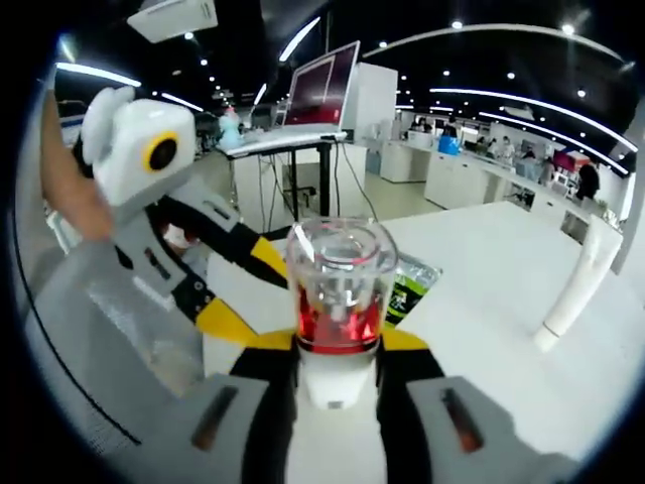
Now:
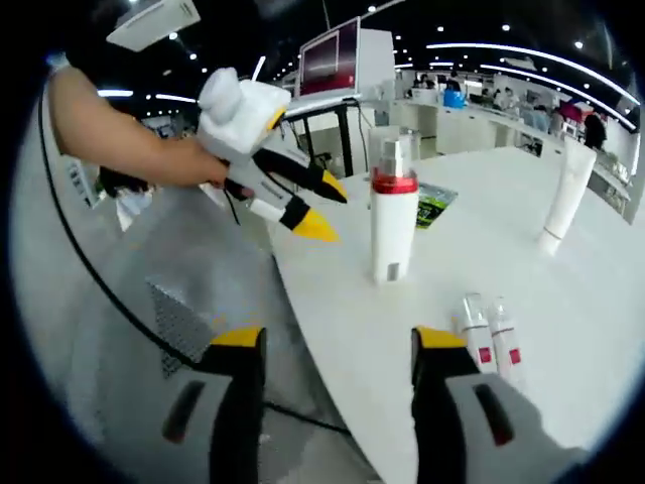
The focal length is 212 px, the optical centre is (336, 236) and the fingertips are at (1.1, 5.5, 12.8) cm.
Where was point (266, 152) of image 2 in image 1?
[171, 202]
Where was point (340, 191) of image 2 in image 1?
[278, 270]
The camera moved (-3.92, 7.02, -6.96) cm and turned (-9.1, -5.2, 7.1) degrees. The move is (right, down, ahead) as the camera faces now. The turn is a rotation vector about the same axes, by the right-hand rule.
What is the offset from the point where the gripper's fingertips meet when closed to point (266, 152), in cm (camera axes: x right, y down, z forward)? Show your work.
In image 1: (171, 202)
Lens distortion: too large to triangulate
Estimated depth ≈ 20.9 cm
Right of the camera ≈ -7.6 cm
Down from the camera ≈ -9.1 cm
From the fingertips = (right, down, depth) - fingertips = (-7.6, -9.1, 20.9) - (1.1, 5.5, 12.8) = (-8.7, -14.6, 8.1) cm
Between the fingers? no
